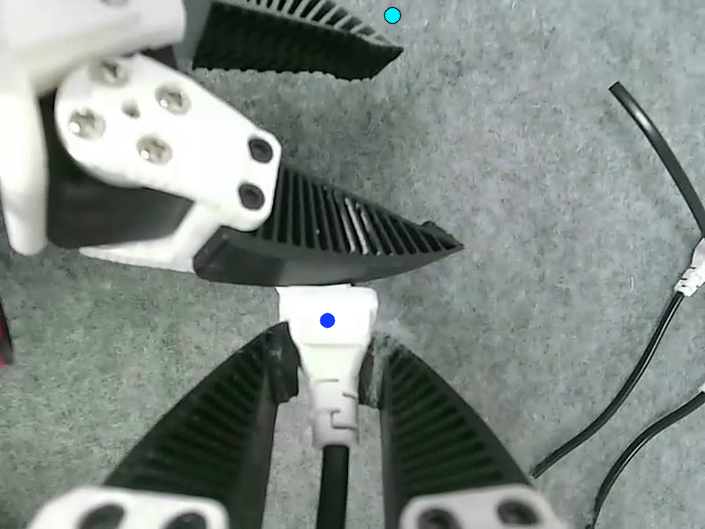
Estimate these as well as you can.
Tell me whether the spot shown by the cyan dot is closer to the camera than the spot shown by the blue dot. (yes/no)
No.

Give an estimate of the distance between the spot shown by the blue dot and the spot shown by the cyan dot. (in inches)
6.3 inches.

